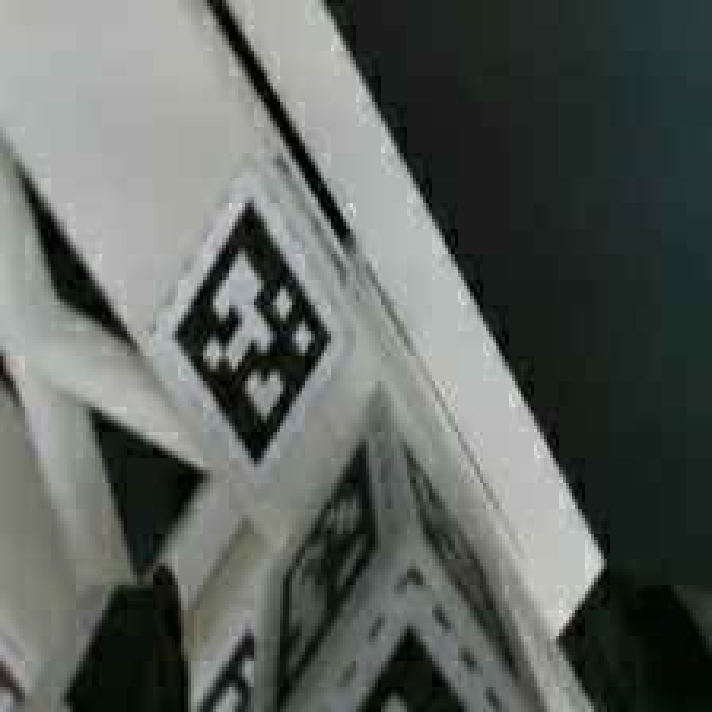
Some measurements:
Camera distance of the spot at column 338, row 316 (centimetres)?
Approximately 9.8 cm.
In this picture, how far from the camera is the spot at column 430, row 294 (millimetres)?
Approximately 173 mm.
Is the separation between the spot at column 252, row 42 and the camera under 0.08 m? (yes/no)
No.
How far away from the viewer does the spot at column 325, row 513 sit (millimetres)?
Approximately 80 mm.
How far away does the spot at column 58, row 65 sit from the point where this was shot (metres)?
Approximately 0.087 m.
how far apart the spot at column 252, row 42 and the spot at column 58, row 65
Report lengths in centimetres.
Approximately 7.6 cm.
